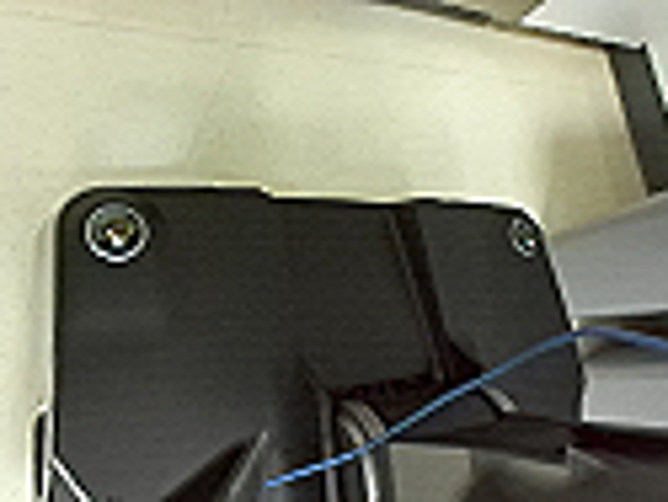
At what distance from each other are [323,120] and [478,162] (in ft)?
1.30

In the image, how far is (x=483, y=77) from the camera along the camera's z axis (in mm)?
1201

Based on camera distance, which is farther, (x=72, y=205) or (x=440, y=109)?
(x=440, y=109)

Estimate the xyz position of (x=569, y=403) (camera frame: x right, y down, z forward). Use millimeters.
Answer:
(316, 205, 651)

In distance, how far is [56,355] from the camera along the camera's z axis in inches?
16.80

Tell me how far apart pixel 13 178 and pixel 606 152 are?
4.615ft

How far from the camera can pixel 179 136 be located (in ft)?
2.71

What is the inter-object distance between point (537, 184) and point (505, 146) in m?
0.13

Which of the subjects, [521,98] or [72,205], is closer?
[72,205]

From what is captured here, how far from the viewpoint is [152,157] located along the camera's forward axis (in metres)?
0.80

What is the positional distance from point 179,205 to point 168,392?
7.36 inches

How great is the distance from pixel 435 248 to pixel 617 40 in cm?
110.8

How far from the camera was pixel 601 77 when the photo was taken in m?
1.43

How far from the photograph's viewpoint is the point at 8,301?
0.67 meters

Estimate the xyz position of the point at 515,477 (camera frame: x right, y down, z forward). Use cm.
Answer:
(9.5, 11.9, 25.3)

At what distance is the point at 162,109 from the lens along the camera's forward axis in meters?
0.82

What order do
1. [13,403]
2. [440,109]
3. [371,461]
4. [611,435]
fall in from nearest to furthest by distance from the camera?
[611,435], [371,461], [13,403], [440,109]

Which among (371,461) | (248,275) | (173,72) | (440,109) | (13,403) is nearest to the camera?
(371,461)

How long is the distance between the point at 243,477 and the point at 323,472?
0.38m

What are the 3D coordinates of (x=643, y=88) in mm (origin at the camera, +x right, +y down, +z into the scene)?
(880, -464, 1373)

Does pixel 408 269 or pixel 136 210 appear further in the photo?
pixel 408 269

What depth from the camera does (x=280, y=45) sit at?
957 mm

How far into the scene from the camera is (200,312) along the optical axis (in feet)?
1.58
